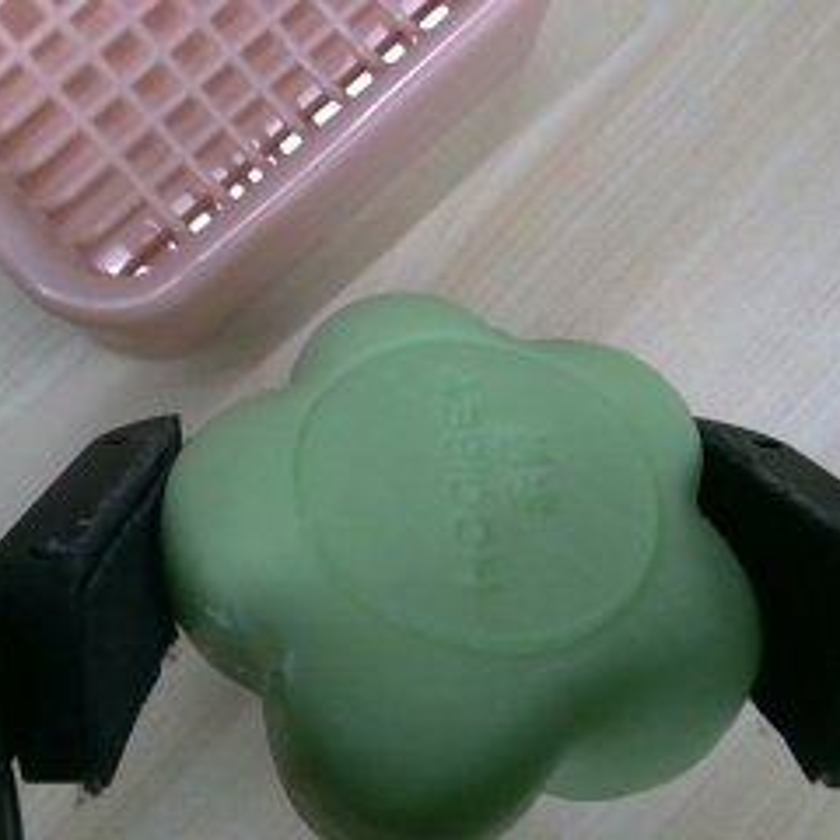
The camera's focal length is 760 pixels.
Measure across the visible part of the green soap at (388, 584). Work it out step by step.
Actual size ≈ 5.8 cm
Edge pixels: (200, 650), (699, 477)
Apparent size = √((699 - 200)² + (650 - 477)²) = 528 px
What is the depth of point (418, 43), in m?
0.132
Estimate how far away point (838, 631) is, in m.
0.070
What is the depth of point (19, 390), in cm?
15.6
